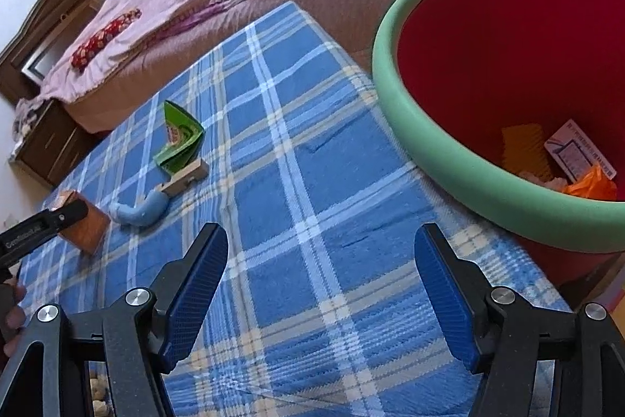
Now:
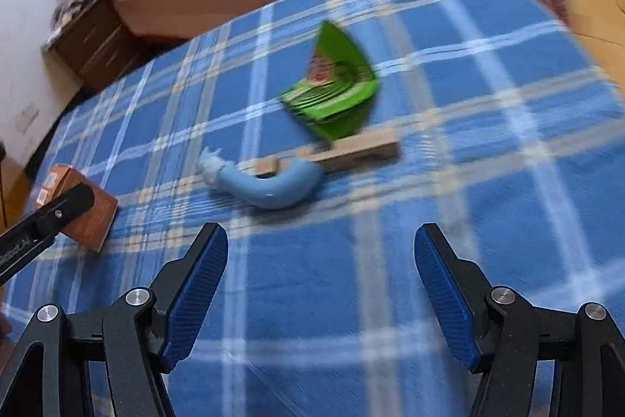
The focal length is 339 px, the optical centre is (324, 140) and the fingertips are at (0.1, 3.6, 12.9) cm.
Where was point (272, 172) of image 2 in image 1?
[143, 203]
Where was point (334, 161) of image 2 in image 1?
[172, 188]
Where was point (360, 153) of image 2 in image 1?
[185, 179]
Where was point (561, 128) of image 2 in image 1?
[304, 125]
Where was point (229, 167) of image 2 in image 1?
[123, 207]
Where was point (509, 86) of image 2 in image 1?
[277, 108]
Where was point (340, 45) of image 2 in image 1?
[177, 115]
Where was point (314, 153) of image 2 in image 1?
[162, 186]
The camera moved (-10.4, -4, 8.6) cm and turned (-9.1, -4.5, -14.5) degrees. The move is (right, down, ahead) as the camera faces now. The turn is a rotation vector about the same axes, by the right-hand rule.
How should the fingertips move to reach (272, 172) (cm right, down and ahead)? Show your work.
In image 1: (143, 203)
Lens distortion: too large to triangulate
Depth ≈ 17.1 cm
Right of the camera = (x − centre x) × depth ÷ focal length = (272 − 324) × 17.1 ÷ 339 = -2.6 cm
Down from the camera = (y − centre y) × depth ÷ focal length = (172 − 140) × 17.1 ÷ 339 = 1.6 cm
From the fingertips = (right, down, depth) − fingertips = (-2.6, 1.6, 17.1) − (0.1, 3.6, 12.9) = (-2.7, -2.0, 4.2) cm
Between the fingers? no
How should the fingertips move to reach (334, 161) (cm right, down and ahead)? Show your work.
In image 1: (172, 188)
Lens distortion: too large to triangulate
Depth ≈ 16.5 cm
Right of the camera = (x − centre x) × depth ÷ focal length = (334 − 324) × 16.5 ÷ 339 = 0.5 cm
Down from the camera = (y − centre y) × depth ÷ focal length = (161 − 140) × 16.5 ÷ 339 = 1.0 cm
From the fingertips = (right, down, depth) − fingertips = (0.5, 1.0, 16.5) − (0.1, 3.6, 12.9) = (0.4, -2.6, 3.6) cm
Between the fingers? no
